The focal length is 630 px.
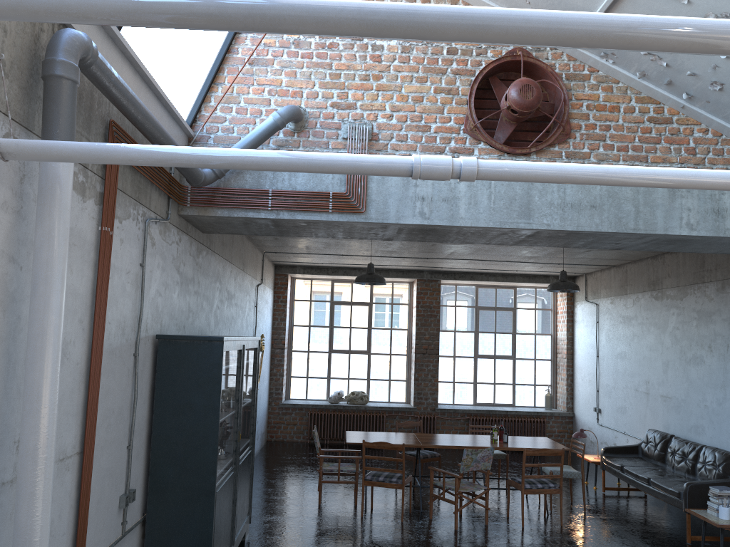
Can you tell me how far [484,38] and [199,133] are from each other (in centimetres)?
503

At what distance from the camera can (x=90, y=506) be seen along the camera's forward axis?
13.5 ft

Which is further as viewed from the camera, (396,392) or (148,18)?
(396,392)

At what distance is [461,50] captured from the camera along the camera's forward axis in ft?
20.7

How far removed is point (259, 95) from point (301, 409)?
915 centimetres

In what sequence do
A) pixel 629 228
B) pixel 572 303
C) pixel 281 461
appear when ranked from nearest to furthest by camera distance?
pixel 629 228
pixel 281 461
pixel 572 303

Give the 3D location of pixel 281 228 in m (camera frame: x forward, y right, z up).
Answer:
(6.53, -0.86, 0.47)

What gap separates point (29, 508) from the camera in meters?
2.83

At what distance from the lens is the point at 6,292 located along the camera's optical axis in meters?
3.01

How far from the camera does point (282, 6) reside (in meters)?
1.51

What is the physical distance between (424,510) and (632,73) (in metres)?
6.06

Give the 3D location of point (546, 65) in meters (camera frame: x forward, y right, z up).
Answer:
(6.27, 1.80, 2.07)

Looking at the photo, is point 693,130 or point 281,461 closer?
point 693,130

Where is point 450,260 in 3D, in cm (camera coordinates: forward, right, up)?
(1235, 166, 26)

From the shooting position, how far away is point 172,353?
17.4 ft

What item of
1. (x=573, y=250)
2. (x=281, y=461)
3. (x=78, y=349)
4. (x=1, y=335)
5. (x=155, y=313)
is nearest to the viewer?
(x=1, y=335)

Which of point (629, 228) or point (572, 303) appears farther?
point (572, 303)

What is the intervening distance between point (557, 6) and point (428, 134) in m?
1.62

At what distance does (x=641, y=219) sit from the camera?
6.10 m

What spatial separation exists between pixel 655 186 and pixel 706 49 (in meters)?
1.39

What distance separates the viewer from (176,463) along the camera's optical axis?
5.22 m

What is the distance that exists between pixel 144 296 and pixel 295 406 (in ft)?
30.4

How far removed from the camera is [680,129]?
20.7 feet
